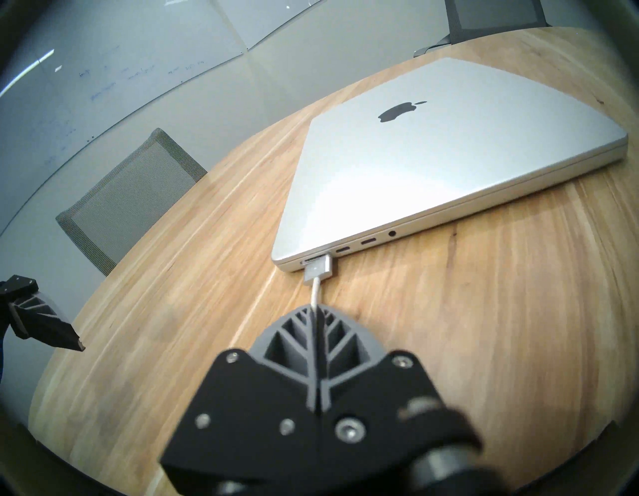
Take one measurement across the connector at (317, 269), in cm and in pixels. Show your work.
Real span ≈ 1.7 cm
Edges: (304, 275), (332, 264)
Apparent span = √((332 - 304)² + (275 - 264)²) = 30 px
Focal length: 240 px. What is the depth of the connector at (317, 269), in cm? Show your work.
Distance = focal length · real span / apparent span = 240 · 1.7 / 30 = 13.6 cm
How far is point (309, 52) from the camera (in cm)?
197.9
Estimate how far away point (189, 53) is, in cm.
171.8
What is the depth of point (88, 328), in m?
0.295
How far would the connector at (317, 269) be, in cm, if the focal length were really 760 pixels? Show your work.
Distance = focal length · real span / apparent span = 760 · 1.7 / 30 = 43.1 cm
